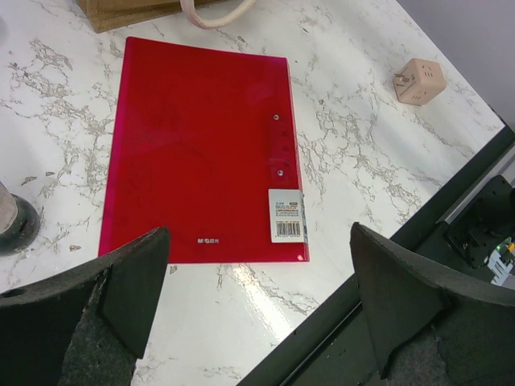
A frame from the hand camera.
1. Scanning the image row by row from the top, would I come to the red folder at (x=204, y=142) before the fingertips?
yes
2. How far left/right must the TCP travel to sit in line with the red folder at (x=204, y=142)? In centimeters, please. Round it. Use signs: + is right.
-7
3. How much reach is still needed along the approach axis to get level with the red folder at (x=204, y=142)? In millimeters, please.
235
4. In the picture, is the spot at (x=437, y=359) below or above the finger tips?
below
